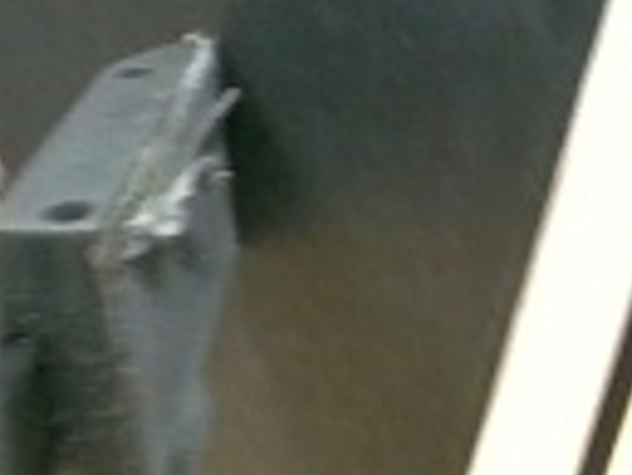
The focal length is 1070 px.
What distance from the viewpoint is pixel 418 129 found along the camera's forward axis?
9.9 centimetres

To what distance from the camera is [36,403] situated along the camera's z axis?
74 mm

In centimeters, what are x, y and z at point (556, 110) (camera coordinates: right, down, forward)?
(2.1, -1.1, 8.9)

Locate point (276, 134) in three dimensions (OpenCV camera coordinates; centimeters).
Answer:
(-0.4, -1.1, 10.9)

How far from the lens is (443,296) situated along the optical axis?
0.336ft

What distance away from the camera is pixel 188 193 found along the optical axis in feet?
0.27

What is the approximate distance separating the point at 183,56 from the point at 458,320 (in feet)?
0.12

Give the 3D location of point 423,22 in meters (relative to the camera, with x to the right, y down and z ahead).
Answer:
(0.010, -0.020, 0.096)

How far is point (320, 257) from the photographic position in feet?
0.37

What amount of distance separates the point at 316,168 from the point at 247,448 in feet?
0.13

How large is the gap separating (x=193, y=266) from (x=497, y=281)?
0.03m

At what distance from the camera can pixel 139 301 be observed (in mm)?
74

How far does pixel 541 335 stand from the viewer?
0.10m

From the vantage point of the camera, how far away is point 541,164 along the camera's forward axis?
0.299ft

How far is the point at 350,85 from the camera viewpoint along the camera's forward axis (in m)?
0.10
